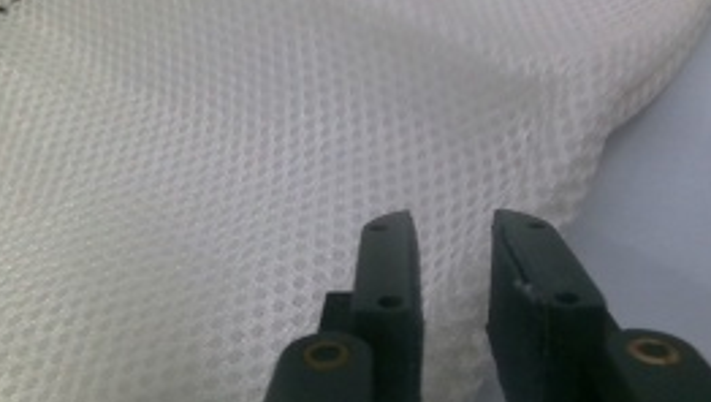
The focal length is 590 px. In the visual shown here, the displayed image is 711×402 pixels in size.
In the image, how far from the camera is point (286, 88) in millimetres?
152

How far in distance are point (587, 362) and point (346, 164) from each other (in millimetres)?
77

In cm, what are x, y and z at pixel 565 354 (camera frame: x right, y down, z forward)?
(2.5, 1.8, 6.7)

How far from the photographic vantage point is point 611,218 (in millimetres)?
131

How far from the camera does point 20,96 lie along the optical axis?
0.170 m

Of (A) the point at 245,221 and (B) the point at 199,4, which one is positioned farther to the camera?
(B) the point at 199,4

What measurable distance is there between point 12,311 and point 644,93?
146mm

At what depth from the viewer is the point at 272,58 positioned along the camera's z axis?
0.521 ft

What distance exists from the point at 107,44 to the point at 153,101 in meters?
0.030

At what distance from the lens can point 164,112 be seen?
0.158 metres

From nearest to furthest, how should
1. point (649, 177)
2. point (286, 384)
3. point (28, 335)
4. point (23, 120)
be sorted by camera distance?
point (286, 384) < point (28, 335) < point (649, 177) < point (23, 120)

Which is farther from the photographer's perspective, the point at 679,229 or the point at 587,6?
the point at 587,6

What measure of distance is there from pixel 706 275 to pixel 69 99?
0.167m

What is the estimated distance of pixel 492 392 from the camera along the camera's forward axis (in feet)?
0.320

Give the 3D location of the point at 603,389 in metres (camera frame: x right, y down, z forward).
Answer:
(0.027, 0.021, 0.062)

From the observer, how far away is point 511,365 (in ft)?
0.254

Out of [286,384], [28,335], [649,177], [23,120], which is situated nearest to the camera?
[286,384]

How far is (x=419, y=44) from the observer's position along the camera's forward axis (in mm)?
147

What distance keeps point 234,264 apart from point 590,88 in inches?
3.24

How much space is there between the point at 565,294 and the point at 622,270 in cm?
6.3

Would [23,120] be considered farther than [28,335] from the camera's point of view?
Yes

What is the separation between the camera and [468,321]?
9.7cm

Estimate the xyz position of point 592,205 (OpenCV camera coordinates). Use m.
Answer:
(0.055, 0.001, 0.133)
